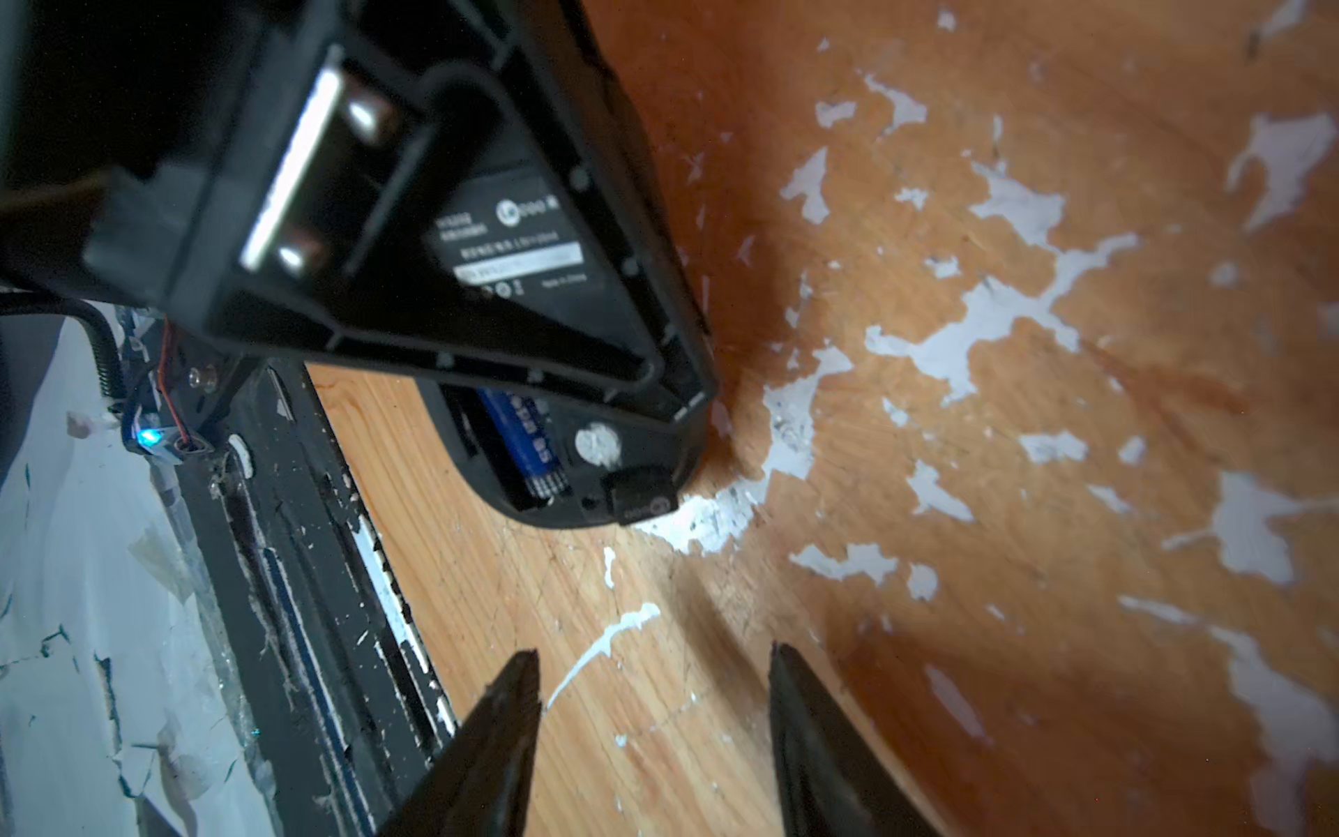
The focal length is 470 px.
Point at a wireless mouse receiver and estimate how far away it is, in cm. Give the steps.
Pixel: (640, 498)
Opposite edges: (611, 501), (671, 485)
Size in the image = sqrt((671 - 611)**2 + (501 - 485)**2) = 62 px
Physical size ~ 1.4 cm
Distance from the camera = focal length * physical size / size in the image = 470 * 1.4 / 62 = 10.6 cm
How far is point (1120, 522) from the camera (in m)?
0.088
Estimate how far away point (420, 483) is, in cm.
17.5
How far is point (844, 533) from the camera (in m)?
0.110
